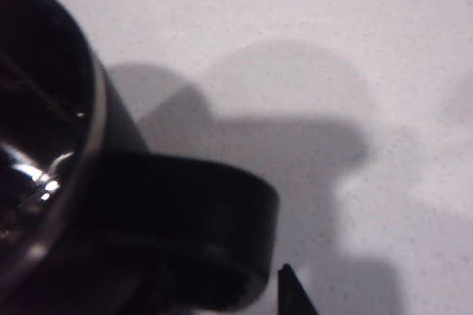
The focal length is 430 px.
Query: Is the separation between the mug and the tool tip below 2 cm? Return a boolean.
Result: false
